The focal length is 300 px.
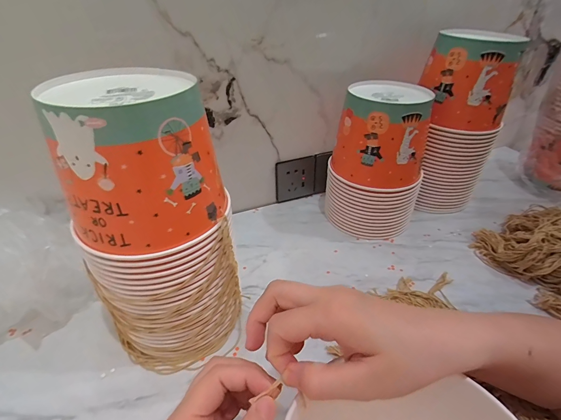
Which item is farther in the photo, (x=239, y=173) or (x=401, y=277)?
(x=239, y=173)

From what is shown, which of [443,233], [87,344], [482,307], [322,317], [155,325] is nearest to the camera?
[322,317]

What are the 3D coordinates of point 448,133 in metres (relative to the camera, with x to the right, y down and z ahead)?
(0.287, -0.131, 0.518)

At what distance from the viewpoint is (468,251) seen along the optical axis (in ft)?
1.715

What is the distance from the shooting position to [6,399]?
0.339 metres

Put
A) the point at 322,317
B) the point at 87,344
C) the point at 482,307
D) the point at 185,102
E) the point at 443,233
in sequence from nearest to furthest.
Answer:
1. the point at 322,317
2. the point at 185,102
3. the point at 87,344
4. the point at 482,307
5. the point at 443,233

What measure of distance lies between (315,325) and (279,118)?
16.49 inches

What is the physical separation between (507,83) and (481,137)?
0.085 metres

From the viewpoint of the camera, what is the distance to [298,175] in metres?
0.624

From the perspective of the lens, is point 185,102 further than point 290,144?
No

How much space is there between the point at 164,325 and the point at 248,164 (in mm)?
323

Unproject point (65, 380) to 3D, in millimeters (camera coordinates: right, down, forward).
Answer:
(-252, 200, 355)

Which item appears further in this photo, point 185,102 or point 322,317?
point 185,102

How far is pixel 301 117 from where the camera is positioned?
0.564m

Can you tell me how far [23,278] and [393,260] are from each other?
0.508 meters

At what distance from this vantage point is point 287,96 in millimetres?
530

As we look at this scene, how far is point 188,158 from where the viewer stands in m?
0.267

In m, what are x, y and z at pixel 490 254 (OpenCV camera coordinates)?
(0.344, 0.073, 0.498)

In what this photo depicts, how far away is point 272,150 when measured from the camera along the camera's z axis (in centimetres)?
57.6

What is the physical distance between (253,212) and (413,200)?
11.80 inches

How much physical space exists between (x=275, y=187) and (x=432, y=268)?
1.049 feet

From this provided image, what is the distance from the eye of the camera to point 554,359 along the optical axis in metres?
0.245

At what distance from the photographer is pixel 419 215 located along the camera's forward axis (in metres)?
0.599
